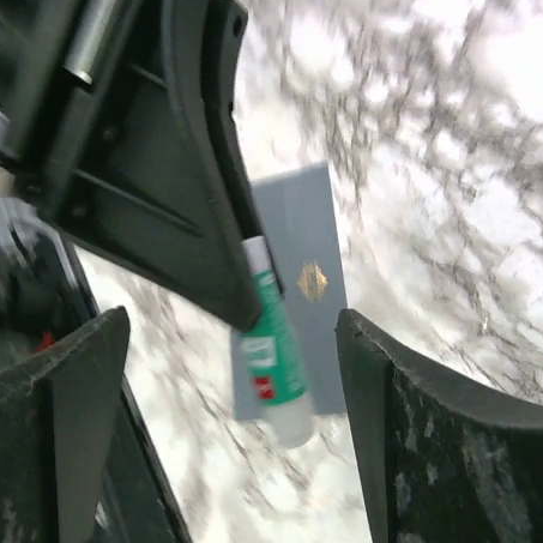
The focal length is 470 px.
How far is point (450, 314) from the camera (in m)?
0.354
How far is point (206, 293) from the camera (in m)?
0.163
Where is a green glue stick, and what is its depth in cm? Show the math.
Location: (269, 350)
Opposite edges: (242, 352), (295, 335)
Apparent size = √((295 − 242)² + (352 − 335)²) = 56 px
Physical size ≈ 2.1 cm
Depth = focal length × physical size / apparent size = 470 × 2.1 / 56 = 17.6 cm
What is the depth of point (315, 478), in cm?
36.6
